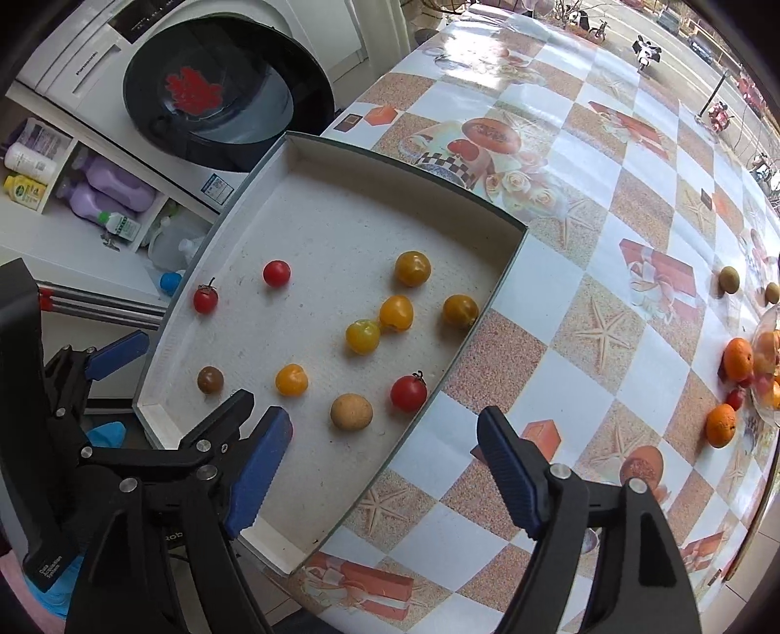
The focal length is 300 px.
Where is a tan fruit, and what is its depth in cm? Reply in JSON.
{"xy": [351, 412], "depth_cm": 17.2}
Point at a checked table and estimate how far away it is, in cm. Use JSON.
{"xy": [610, 234], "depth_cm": 17.2}
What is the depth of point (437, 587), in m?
0.166
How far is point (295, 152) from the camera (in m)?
0.224
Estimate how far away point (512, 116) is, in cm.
20.0
